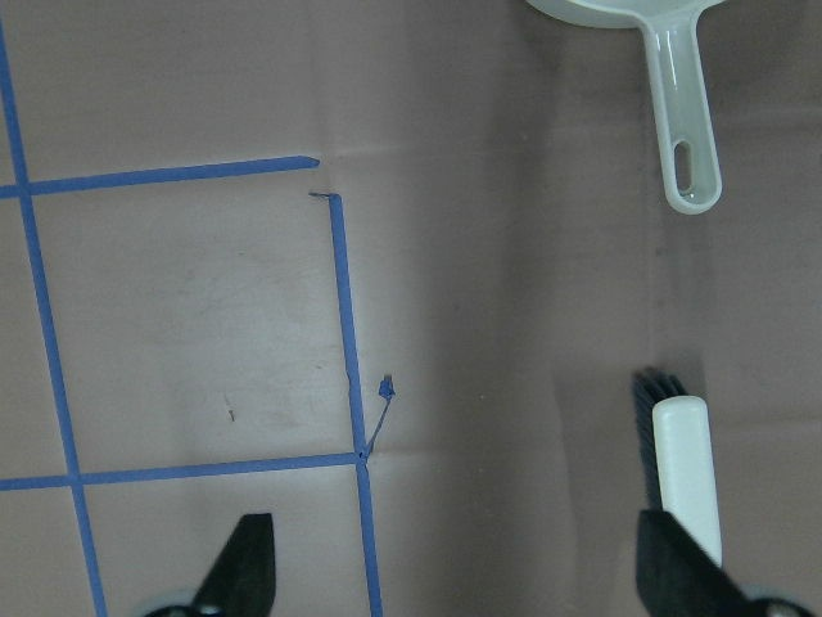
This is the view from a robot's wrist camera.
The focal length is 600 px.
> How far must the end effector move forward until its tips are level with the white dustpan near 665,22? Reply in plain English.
Along where the gripper points, the separation between its tips and the white dustpan near 665,22 is 9.6 in.
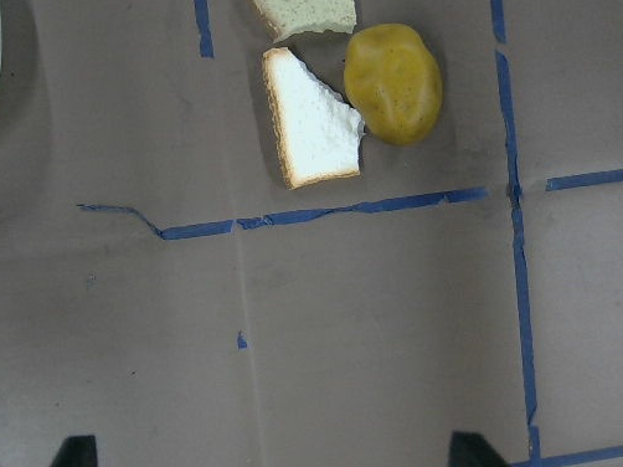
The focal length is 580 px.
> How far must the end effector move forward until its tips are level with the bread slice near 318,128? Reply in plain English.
Along where the gripper points, the separation between its tips and the bread slice near 318,128 is 12.0 in.
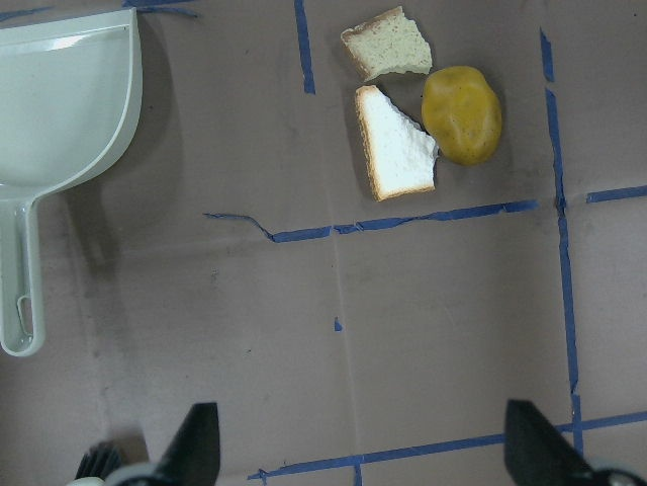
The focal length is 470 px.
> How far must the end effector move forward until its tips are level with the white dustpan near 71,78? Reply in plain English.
Along where the gripper points, the separation between its tips and the white dustpan near 71,78 is 11.9 in.
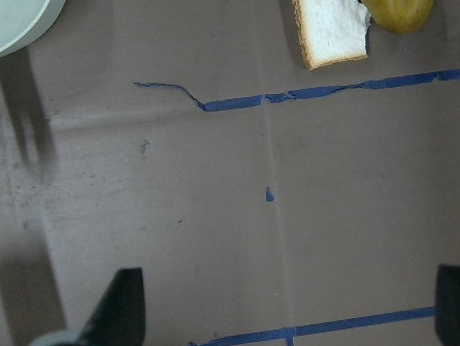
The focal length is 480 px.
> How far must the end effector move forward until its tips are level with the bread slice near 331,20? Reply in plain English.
Along where the gripper points, the separation between its tips and the bread slice near 331,20 is 12.1 in.
